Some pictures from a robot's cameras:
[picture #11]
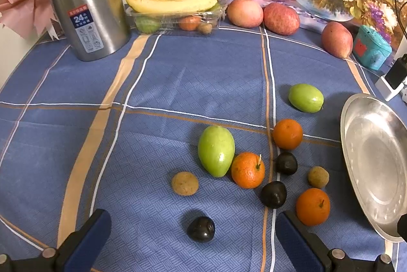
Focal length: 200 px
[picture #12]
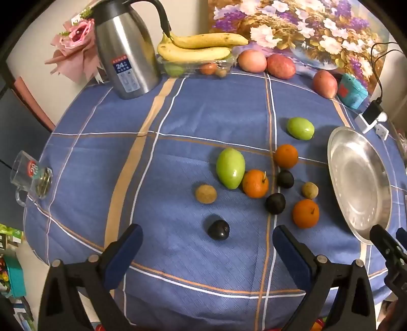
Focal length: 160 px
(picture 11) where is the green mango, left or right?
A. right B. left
A. right
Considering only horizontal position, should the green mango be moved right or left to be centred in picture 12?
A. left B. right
A. left
